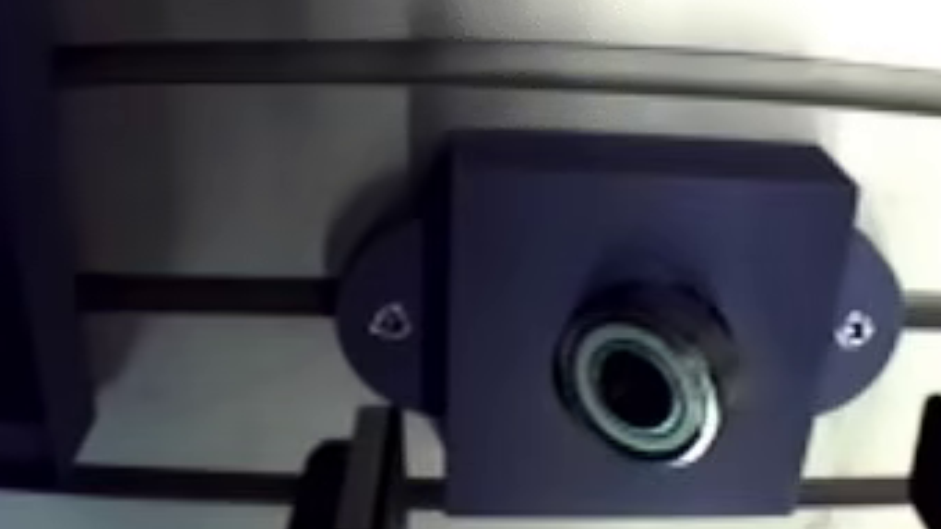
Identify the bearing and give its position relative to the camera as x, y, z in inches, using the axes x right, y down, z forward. (1.2, 0.5, 7.7)
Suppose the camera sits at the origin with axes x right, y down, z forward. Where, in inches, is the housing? (0.3, -0.5, 7.4)
